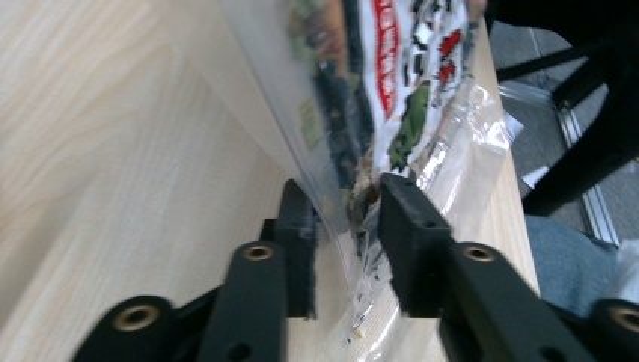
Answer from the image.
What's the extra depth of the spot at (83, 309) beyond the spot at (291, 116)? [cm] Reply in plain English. It's 4.9 cm deeper.
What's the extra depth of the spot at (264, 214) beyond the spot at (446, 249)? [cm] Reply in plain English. It's 9.3 cm deeper.
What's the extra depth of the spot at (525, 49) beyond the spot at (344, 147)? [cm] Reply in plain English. It's 127.8 cm deeper.
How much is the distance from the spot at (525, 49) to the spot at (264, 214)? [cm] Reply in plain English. It's about 160.6 cm.
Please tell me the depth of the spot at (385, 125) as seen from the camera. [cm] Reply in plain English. The camera is 9.9 cm from the spot at (385, 125).
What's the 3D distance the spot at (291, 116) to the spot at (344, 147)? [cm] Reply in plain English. About 1.8 cm.
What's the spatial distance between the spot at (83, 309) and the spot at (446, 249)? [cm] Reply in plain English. Around 14.0 cm, point to point.
